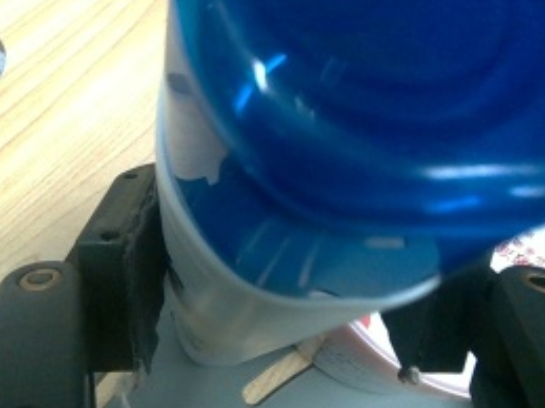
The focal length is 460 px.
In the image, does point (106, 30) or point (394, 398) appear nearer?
point (394, 398)

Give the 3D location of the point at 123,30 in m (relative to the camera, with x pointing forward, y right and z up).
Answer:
(0.228, -0.078, 0.091)

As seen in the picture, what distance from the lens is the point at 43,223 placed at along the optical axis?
0.607 feet

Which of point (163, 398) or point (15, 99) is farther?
point (15, 99)

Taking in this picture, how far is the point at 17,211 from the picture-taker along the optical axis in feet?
0.607

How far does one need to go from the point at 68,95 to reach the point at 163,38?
0.189 feet

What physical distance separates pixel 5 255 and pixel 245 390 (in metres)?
0.111

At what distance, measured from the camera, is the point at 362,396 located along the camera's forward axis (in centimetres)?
18.2

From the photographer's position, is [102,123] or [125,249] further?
[102,123]

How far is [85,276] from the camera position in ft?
0.240

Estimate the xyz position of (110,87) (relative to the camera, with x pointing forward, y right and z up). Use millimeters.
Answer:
(214, -79, 57)

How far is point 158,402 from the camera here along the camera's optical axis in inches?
6.61

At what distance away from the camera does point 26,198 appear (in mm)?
188

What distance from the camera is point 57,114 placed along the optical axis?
0.671ft

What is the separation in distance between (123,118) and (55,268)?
0.497 ft

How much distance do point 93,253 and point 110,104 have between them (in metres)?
0.157

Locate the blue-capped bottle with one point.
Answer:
[362, 133]

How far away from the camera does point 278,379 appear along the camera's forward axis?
17.9 cm
